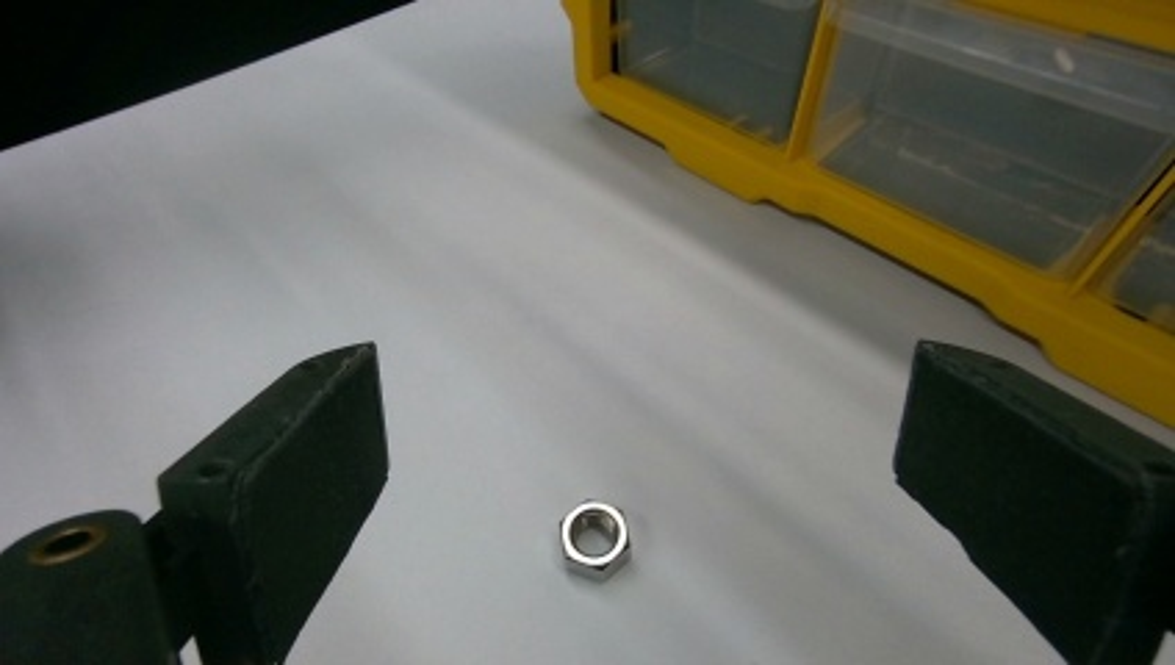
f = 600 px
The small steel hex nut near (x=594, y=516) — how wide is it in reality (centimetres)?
2.1 centimetres
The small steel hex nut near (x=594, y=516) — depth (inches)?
7.6 inches
